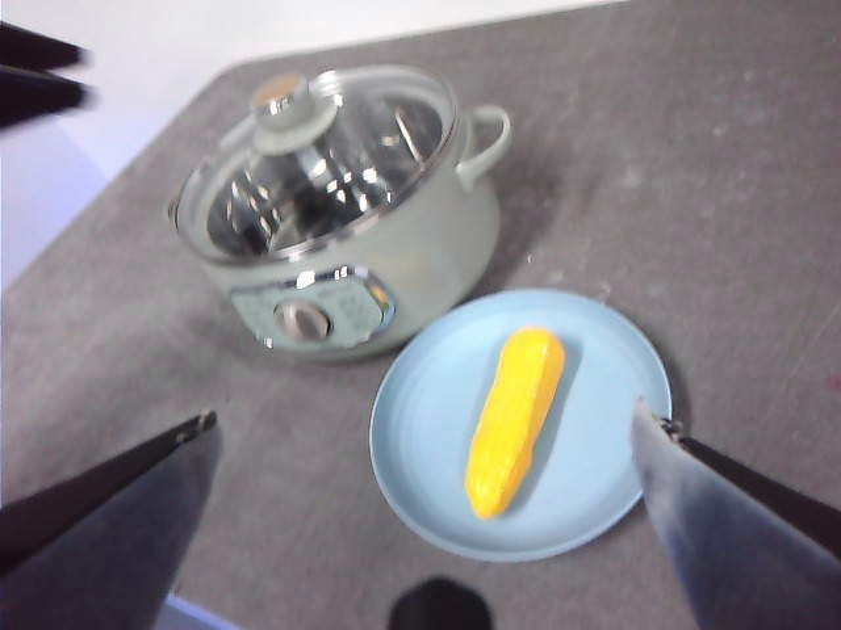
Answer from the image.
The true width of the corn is 1.5 in.
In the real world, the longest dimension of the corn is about 5.1 in.
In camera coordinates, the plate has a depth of 16.3 in.
